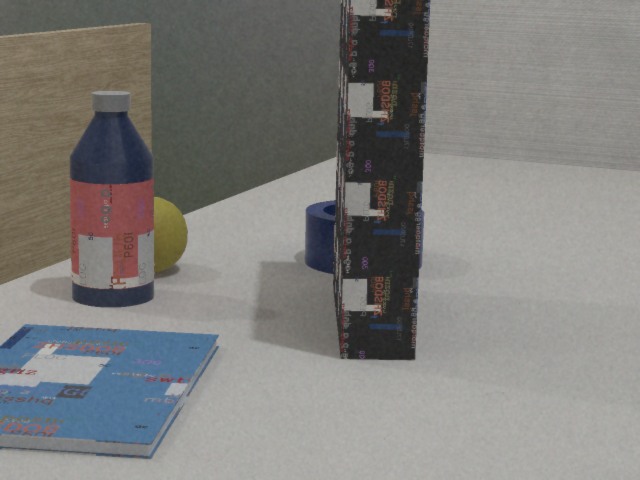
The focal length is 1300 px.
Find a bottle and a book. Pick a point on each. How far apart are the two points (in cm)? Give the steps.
Bottle: pixel (112, 208), depth ≈ 100.4 cm
Book: pixel (96, 388), depth ≈ 81.1 cm
Offset in the image plane ≈ 11.9 cm
Depth offset = 100.4 − 81.1 = 19.3 cm
Distance = √(offset in the image plane² + depth offset²) = √(11.9² + 19.3²) = 22.7 cm
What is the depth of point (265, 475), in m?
0.71
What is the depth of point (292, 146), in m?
3.72
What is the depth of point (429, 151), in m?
1.81
